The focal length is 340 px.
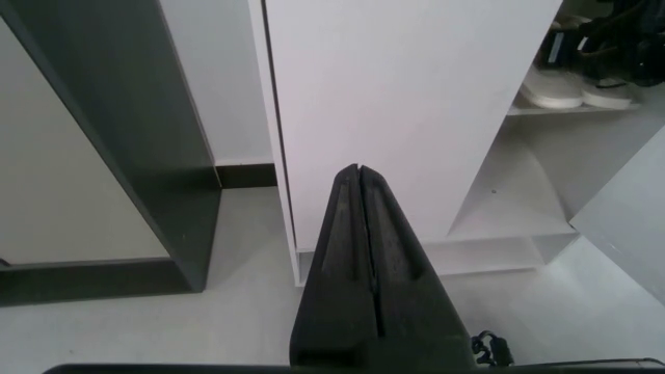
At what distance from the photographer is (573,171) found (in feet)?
1.752

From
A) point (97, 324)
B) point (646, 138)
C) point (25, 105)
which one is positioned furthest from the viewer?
point (97, 324)

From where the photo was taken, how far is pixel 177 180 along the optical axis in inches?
20.64

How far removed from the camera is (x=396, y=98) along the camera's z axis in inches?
12.78

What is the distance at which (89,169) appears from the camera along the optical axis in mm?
364

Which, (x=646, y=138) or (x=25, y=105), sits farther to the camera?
(x=646, y=138)

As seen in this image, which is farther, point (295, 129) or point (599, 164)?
point (599, 164)

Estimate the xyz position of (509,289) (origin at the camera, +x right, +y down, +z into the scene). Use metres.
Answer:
(0.330, 0.182, 0.622)

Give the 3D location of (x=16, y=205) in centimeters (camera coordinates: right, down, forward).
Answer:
(-37.7, 1.6, 39.8)

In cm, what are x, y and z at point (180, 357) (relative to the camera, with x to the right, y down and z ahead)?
(-24.6, 27.0, 54.4)

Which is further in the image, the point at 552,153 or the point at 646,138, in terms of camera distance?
the point at 552,153

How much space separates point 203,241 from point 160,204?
17.5 cm

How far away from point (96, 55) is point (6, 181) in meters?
0.179

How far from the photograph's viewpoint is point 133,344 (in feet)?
1.819

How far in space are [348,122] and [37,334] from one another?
63.9 cm

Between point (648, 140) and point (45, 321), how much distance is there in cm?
94.7

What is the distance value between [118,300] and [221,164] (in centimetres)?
31.8

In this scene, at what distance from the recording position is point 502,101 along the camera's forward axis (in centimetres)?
33.9

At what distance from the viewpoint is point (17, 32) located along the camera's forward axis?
10.02 inches

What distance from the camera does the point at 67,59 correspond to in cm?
29.4

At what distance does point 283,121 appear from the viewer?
334 mm

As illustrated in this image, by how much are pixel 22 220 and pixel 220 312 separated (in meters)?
0.312

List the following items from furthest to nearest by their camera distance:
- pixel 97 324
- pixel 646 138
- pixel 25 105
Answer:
pixel 97 324 > pixel 646 138 > pixel 25 105
